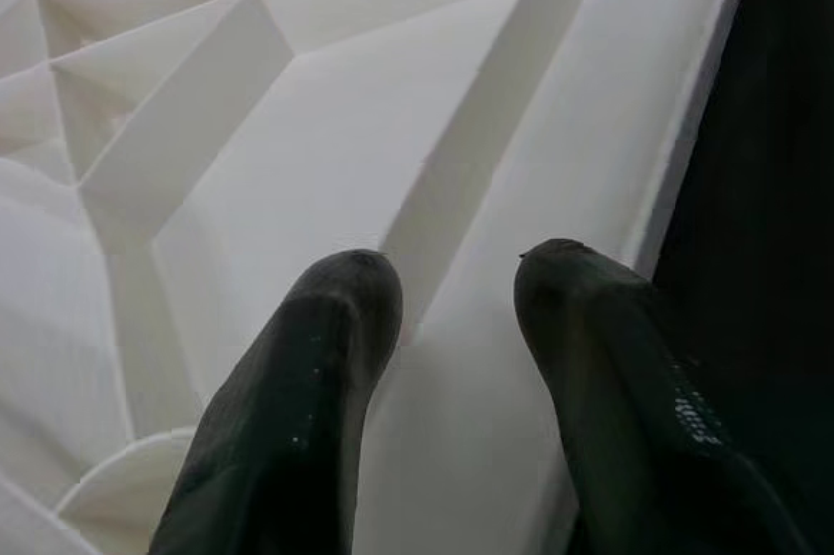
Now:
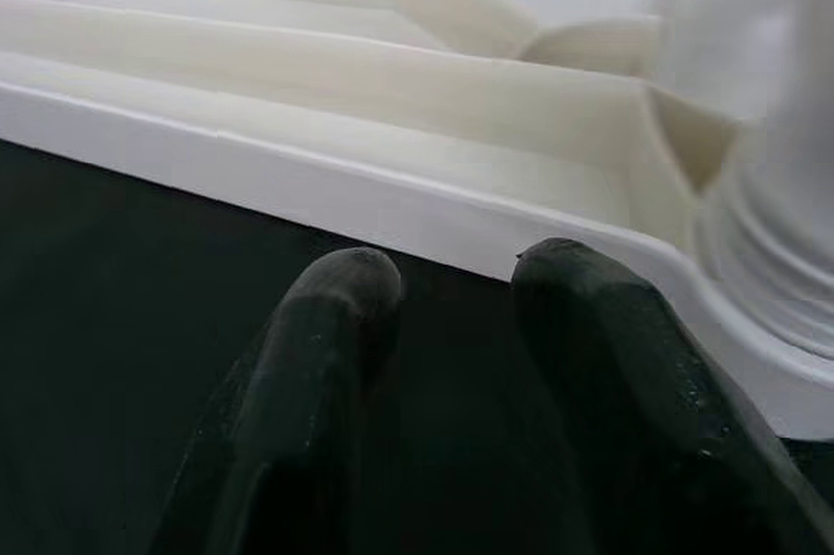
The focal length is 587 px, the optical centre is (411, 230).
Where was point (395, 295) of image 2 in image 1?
on the gripper
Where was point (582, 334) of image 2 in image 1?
on the gripper
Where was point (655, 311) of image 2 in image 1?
on the gripper
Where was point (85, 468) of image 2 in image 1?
out of view
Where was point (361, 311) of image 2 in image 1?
on the gripper
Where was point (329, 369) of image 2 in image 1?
on the gripper
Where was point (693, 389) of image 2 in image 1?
on the gripper
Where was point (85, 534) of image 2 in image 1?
out of view
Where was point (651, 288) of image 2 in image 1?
on the gripper
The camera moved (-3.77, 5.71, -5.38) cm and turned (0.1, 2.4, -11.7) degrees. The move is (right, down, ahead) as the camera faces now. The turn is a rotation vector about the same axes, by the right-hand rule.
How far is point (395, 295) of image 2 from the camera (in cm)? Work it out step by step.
In image 1: it moves with the camera, so can't triangulate
Depth by eye ≈ 9.8 cm
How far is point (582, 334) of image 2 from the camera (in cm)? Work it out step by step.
In image 1: it moves with the camera, so can't triangulate
Depth by eye ≈ 7.2 cm
